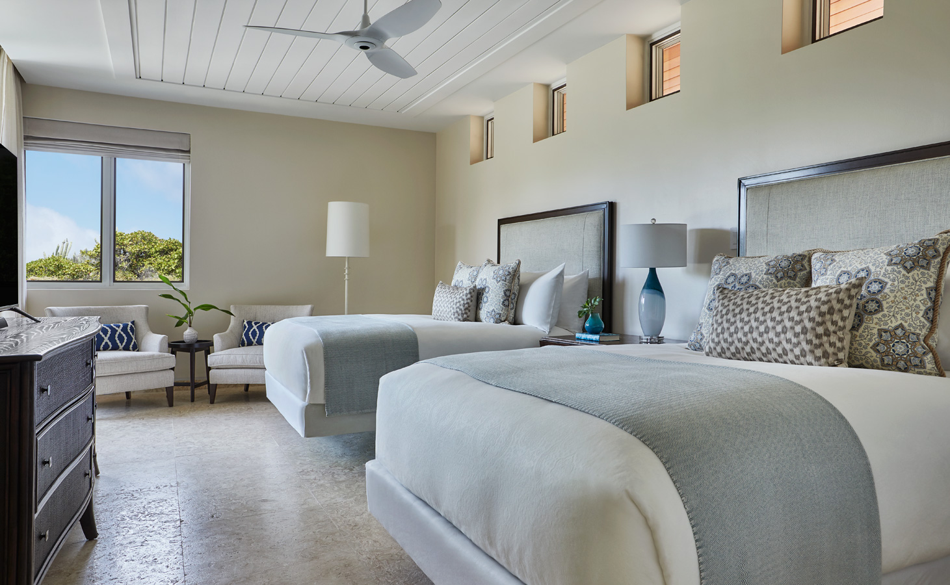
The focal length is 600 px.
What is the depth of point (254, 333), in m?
5.211
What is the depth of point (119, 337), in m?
4.750
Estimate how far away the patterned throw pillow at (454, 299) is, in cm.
407.0
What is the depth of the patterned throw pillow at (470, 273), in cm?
444.1
